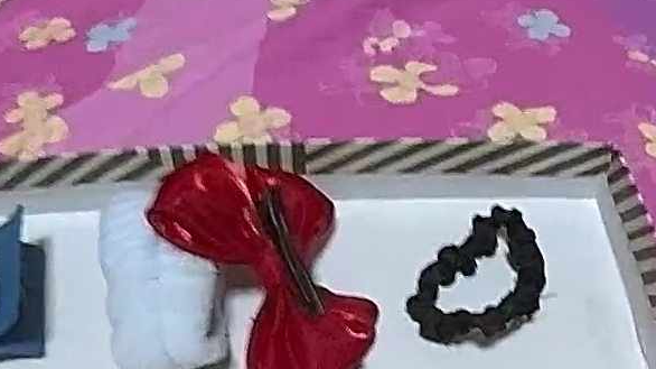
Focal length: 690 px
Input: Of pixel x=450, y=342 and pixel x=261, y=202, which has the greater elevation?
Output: Pixel x=261, y=202
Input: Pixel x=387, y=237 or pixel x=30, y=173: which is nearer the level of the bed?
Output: Pixel x=387, y=237
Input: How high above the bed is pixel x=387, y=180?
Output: 1.6 cm
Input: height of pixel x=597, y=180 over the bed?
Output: 1.6 cm
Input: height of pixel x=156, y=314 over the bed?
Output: 3.5 cm
